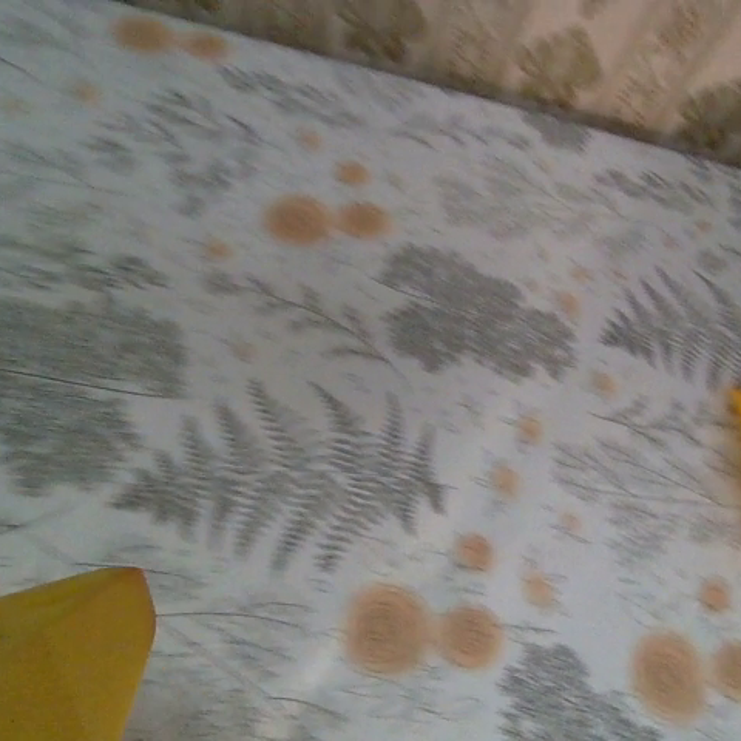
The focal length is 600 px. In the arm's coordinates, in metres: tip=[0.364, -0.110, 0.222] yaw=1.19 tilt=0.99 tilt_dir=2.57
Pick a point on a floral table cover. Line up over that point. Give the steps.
Floral table cover: pixel (352, 351)
Going straight down, the gripper lands at: (326, 668)
Gap right in the picture ≈ 0.002 m
Gap up in the picture ≈ 0.162 m
Picture right, in the arm's axes = (cos(yaw), sin(yaw)) = (cos(1.19), sin(1.19)) = (0.372, 0.928)
Picture up, in the arm's axes = (-sin(yaw), cos(yaw)) = (-0.928, 0.372)
Move = gap right · picture right + gap up · picture up = 0.002 · (0.372, 0.928) + 0.162 · (-0.928, 0.372) = (-0.150, 0.062) m
Target = tip + move = (0.364, -0.110) + (-0.150, 0.062) = (0.214, -0.048) m
Distance to move = √((-0.150)² + 0.062²) = 0.162 m
Already lined up (within 0.02 m)? 0.162 ≥ 0.02, so no
